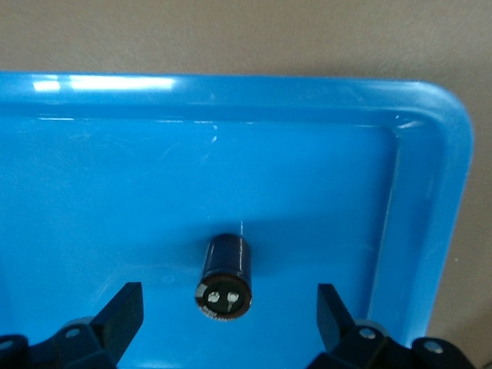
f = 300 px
Operator: Does the capacitor have a width larger than 1cm?
A) Yes B) No
Robot: A)
Operator: Depth to the capacitor, please.
A) 14.8cm B) 29.2cm
Robot: A)
